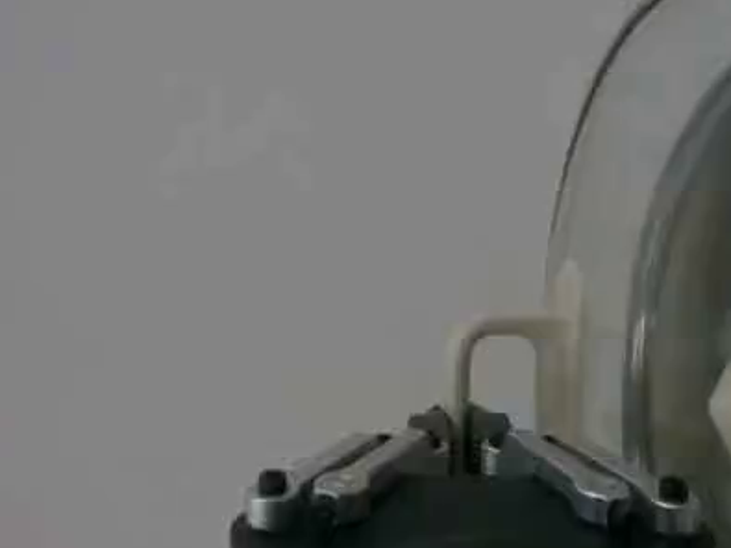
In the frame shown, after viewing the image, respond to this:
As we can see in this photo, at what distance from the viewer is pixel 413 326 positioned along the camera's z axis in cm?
46.2

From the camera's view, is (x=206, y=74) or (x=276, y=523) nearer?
(x=276, y=523)

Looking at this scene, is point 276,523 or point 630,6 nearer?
point 276,523

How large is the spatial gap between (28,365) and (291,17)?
332mm

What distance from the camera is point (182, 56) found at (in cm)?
49.4

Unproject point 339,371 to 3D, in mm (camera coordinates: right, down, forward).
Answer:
(-18, 72, 460)

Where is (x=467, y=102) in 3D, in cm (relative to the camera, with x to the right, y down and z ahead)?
(8.4, -13.9, 48.8)

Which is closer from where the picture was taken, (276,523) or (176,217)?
(276,523)

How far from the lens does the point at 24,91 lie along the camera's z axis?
0.49 meters

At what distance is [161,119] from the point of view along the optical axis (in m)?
0.48

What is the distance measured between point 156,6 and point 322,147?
177 millimetres

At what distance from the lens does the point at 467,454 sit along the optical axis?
165 millimetres

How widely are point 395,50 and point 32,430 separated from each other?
0.40 m

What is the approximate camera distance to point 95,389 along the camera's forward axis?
0.47 m

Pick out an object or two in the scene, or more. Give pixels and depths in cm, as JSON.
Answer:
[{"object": "cream rectangular handle", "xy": [495, 371], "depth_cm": 47.6}]

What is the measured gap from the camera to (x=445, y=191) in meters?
0.48

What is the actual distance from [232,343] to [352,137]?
0.596 ft

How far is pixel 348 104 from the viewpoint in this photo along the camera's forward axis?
48.7cm
